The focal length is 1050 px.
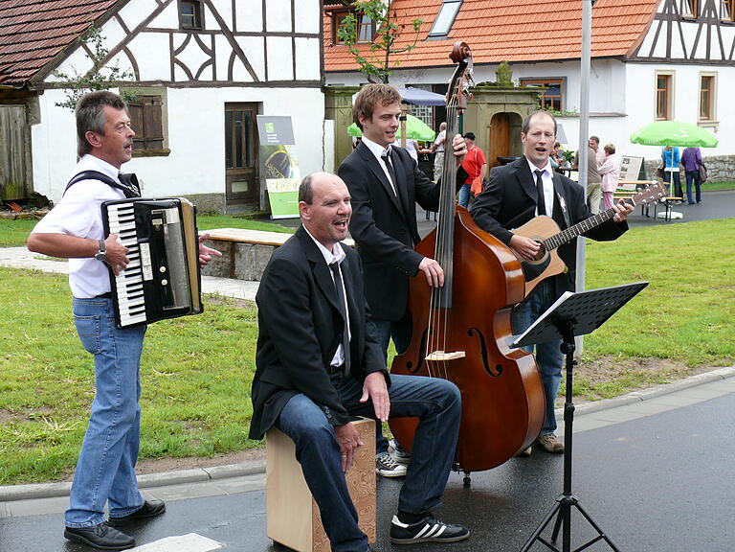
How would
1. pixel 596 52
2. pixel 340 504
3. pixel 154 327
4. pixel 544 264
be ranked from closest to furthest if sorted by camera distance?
pixel 340 504 < pixel 544 264 < pixel 154 327 < pixel 596 52

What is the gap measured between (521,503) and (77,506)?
232 centimetres

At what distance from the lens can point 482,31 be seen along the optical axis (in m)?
33.9

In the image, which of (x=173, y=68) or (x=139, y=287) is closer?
(x=139, y=287)

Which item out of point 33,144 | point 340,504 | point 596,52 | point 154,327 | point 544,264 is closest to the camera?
point 340,504

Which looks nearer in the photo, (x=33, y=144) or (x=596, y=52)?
(x=33, y=144)

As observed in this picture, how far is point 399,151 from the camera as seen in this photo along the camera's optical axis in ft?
20.1

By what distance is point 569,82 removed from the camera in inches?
1224

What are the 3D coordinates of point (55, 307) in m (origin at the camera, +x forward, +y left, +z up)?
(10.74, 3.19, -0.32)

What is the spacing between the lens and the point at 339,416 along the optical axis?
4621 millimetres

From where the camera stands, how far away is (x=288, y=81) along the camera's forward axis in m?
24.2

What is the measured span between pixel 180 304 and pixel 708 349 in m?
5.95

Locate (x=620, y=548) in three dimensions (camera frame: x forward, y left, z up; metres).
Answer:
(5.09, -1.22, -1.32)

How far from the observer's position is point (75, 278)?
498cm

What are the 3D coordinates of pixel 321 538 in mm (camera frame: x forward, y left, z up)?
(4762, 210, -1183)

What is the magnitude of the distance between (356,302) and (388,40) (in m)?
21.9

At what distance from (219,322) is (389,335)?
14.0 ft

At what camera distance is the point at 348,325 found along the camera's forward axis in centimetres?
489

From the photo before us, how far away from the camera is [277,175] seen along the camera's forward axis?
76.5ft

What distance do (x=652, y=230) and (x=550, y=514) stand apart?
51.7 ft

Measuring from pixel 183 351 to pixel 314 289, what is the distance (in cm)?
444

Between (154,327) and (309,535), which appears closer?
(309,535)

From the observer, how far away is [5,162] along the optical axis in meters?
20.2
